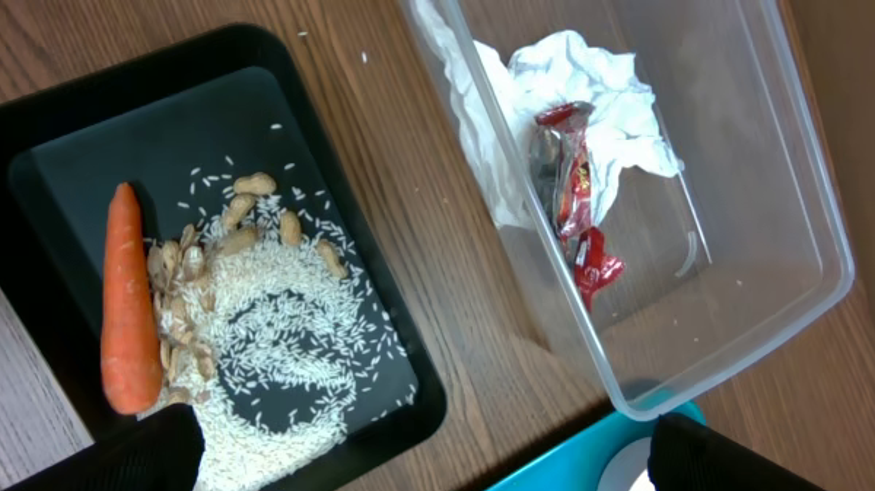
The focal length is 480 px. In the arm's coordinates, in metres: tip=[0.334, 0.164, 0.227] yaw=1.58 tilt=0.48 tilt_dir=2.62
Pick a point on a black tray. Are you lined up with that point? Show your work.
Black tray: at (38, 252)
Spot straight below the gripper: (337, 297)
Offset right in the image: about -0.174 m
Offset up in the image: about 0.030 m
Image right, in the arm's axes = (cos(yaw), sin(yaw)) = (cos(1.58), sin(1.58)) = (-0.009, 1.000)
Image up, in the arm's axes = (-sin(yaw), cos(yaw)) = (-1.000, -0.009)
Move = offset right * image right + offset up * image up = -0.174 * (-0.009, 1.000) + 0.030 * (-1.000, -0.009) = (-0.028, -0.174) m
New position = tip + move = (0.334, 0.164) + (-0.028, -0.174) = (0.306, -0.010) m
Distance to move = sqrt((-0.028)^2 + (-0.174)^2) = 0.176 m
Lined up (within 0.02 m)? 0.176 >= 0.02, so no
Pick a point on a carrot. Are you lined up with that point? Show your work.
Carrot: at (131, 372)
Spot straight below the gripper: (337, 297)
Offset right in the image: about -0.117 m
Offset up in the image: about -0.038 m
Image right, in the arm's axes = (cos(yaw), sin(yaw)) = (cos(1.58), sin(1.58)) = (-0.009, 1.000)
Image up, in the arm's axes = (-sin(yaw), cos(yaw)) = (-1.000, -0.009)
Move = offset right * image right + offset up * image up = -0.117 * (-0.009, 1.000) + (-0.038) * (-1.000, -0.009) = (0.039, -0.117) m
New position = tip + move = (0.334, 0.164) + (0.039, -0.117) = (0.373, 0.047) m
Distance to move = sqrt(0.039^2 + (-0.117)^2) = 0.123 m
Lined up (within 0.02 m)? 0.123 >= 0.02, so no
